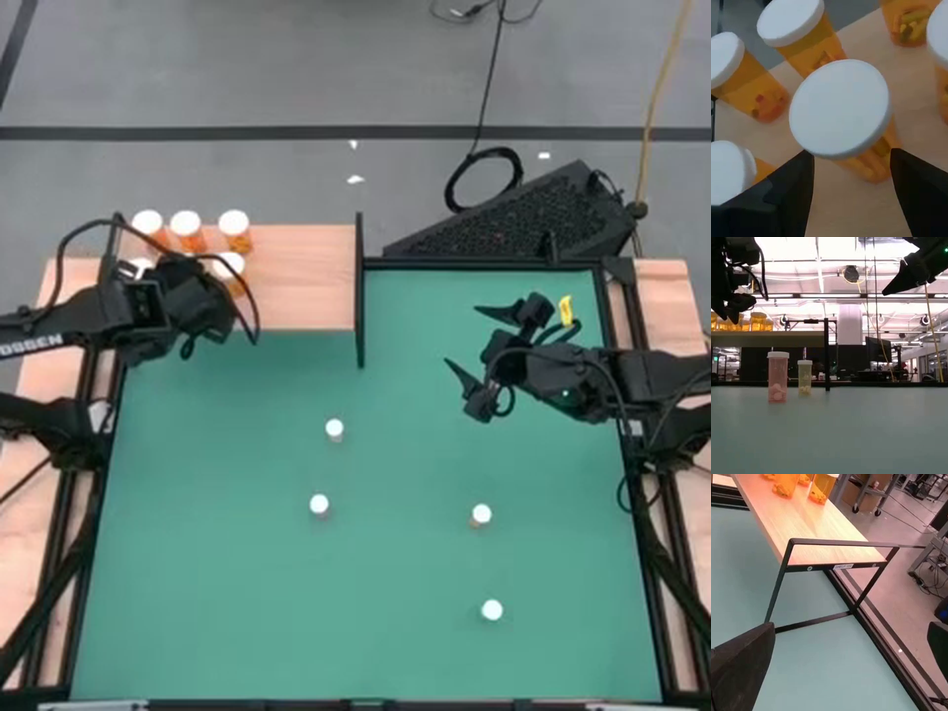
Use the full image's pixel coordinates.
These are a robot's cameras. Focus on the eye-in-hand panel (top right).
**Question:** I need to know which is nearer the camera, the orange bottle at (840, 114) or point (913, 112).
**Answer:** the orange bottle at (840, 114)

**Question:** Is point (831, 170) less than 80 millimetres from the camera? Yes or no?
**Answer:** no

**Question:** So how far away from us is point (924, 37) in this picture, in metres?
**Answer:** 0.160 metres

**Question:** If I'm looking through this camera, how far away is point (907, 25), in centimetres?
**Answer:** 15.6 centimetres

